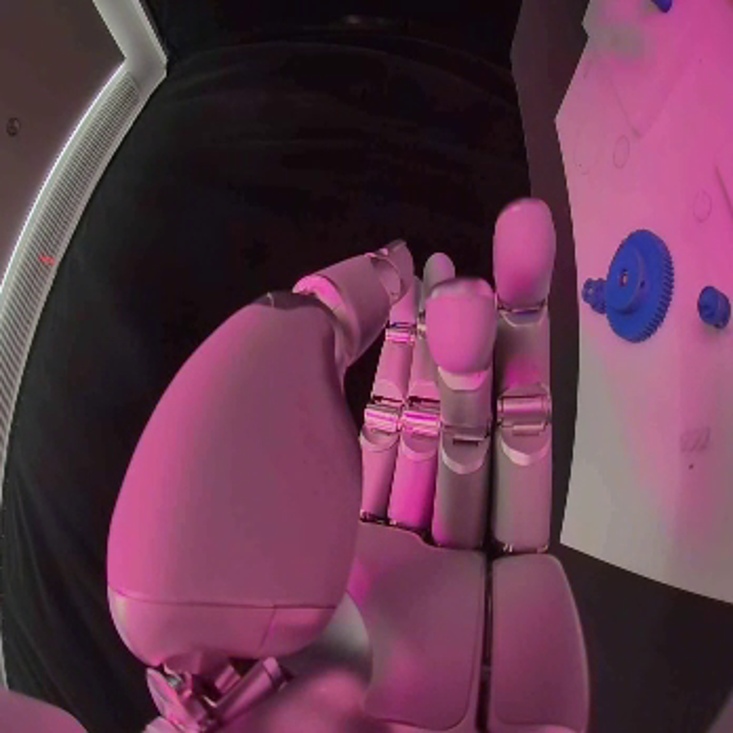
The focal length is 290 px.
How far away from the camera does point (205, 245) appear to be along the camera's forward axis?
67.4 cm

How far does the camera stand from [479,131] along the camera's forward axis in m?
0.733

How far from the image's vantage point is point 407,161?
71.1 centimetres

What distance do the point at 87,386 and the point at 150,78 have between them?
3.990ft

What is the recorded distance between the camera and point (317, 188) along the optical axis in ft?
2.287

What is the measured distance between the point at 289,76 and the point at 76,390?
1133mm

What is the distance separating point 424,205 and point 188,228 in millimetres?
661

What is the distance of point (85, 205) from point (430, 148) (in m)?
1.343

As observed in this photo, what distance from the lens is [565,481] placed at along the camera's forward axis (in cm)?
21.8

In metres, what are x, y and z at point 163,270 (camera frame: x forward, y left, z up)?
(0.666, 0.572, 0.218)

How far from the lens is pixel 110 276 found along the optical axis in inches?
26.51

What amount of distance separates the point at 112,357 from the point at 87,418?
0.178 meters

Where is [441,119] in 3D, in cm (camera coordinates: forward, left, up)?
(74.3, -24.4, 60.0)

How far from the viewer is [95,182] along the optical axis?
76.3 cm

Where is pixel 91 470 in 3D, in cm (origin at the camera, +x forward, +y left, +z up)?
(56.1, 77.5, -25.1)

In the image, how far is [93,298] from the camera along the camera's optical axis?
2.169ft

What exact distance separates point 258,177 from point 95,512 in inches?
35.96

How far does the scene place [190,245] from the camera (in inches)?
26.65
